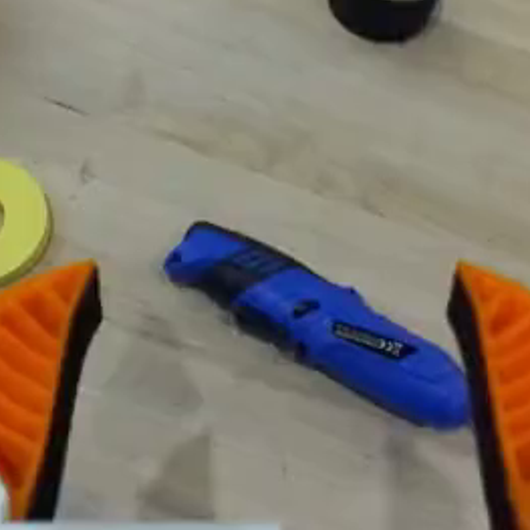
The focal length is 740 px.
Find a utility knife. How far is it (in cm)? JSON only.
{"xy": [317, 325], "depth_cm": 43.4}
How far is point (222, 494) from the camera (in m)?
0.43
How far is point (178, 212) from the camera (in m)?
0.50
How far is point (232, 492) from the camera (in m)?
0.43
